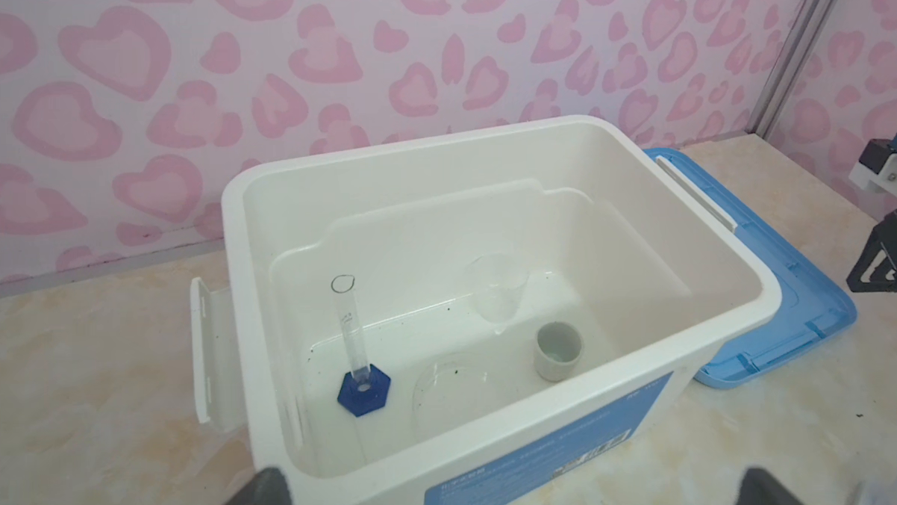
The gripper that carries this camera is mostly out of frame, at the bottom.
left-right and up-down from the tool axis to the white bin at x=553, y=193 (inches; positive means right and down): [2, 5]
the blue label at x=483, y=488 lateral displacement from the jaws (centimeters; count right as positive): -1
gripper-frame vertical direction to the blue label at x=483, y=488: down
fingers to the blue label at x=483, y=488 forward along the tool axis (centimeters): 14
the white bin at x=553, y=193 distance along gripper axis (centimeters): 39
